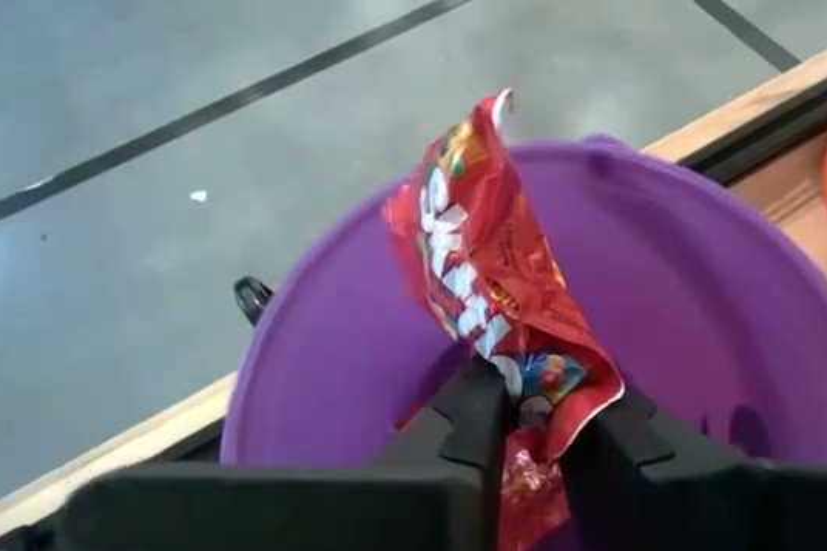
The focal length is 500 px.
Question: Quick sanity check: is the red candy packet at pixel <482, 263> closer than 71 millimetres to the end effector tips?
Answer: Yes.

